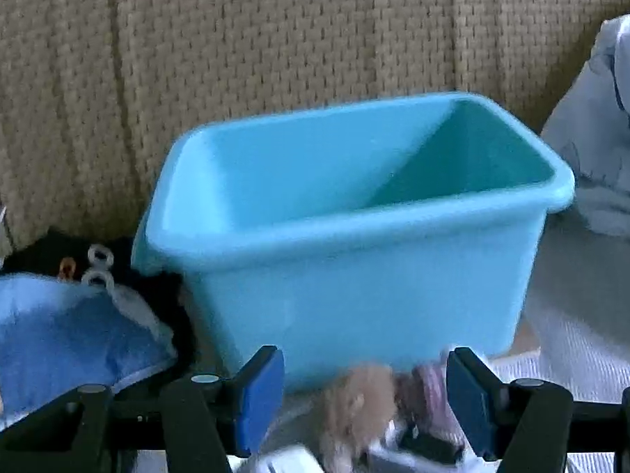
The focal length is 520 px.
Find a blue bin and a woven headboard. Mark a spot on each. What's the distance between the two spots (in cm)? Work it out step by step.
Blue bin: pixel (372, 231), depth ≈ 27.1 cm
Woven headboard: pixel (117, 14), depth ≈ 41.5 cm
Gap in the image plane ≈ 30.8 cm
Depth gap = 41.5 - 27.1 = 14.4 cm
Total distance = sqrt(gap in the image plane^2 + depth gap^2) = sqrt(30.8^2 + 14.4^2) = 34.0 cm
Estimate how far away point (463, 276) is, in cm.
32.0
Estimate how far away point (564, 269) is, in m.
0.462
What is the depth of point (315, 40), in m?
0.479
